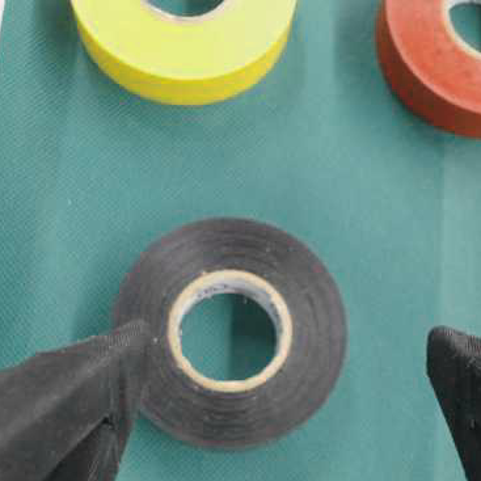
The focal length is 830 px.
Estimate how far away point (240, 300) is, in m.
0.263
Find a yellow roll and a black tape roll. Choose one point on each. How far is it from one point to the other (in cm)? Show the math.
Yellow roll: at (174, 59), depth ~ 26.0 cm
Black tape roll: at (215, 256), depth ~ 24.7 cm
Difference across the image ~ 6.4 cm
Depth difference = 26.0 - 24.7 = 1.3 cm
Straight-line distance = sqrt(difference across the image**2 + depth difference**2) = sqrt(6.4**2 + 1.3**2) = 6.5 cm
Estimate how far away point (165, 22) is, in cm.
26.2
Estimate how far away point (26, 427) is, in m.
0.107
